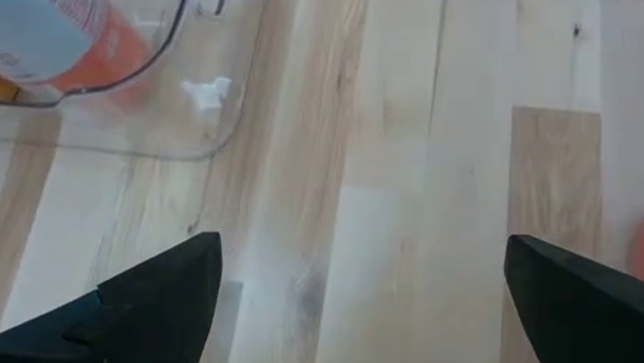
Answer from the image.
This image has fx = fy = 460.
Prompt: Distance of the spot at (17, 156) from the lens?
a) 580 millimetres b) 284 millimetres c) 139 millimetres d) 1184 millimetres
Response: b

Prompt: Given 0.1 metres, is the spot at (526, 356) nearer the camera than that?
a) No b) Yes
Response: a

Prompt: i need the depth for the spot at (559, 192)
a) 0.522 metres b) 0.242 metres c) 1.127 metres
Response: b

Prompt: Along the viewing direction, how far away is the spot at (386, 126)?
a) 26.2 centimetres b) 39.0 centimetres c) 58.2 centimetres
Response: a

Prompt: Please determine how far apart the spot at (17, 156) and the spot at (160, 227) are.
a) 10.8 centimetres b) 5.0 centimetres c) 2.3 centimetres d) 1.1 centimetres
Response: a

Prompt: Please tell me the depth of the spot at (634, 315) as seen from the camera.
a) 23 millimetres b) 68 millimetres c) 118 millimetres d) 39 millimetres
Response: b

